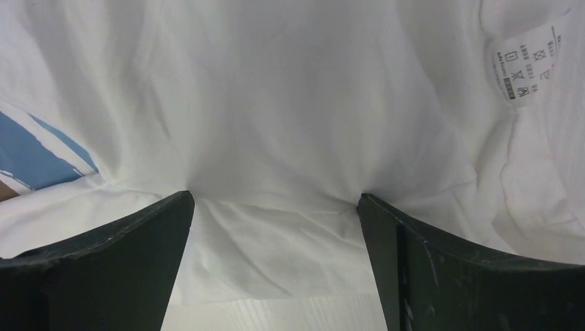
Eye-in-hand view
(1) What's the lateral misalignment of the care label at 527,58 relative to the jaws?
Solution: 9.3 centimeters right.
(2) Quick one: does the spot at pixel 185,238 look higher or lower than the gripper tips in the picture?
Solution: Lower.
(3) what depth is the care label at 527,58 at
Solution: 10.8 centimeters.
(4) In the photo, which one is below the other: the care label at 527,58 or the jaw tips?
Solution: The jaw tips.
